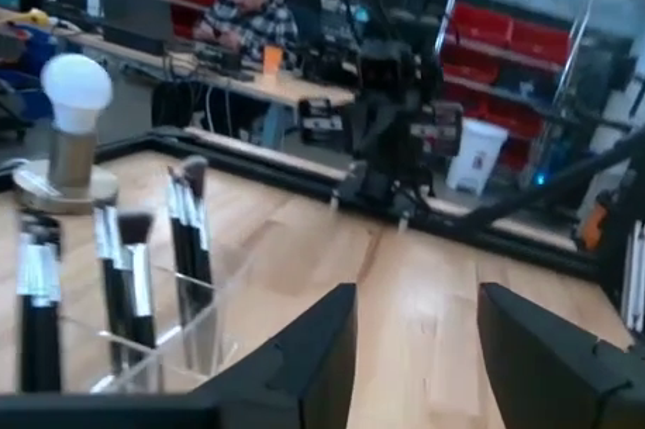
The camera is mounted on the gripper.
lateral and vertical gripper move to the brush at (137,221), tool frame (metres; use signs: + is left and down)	0.165, 0.039
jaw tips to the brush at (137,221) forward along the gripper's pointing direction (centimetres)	17.5
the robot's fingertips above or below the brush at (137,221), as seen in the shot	below
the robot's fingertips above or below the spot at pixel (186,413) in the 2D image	above
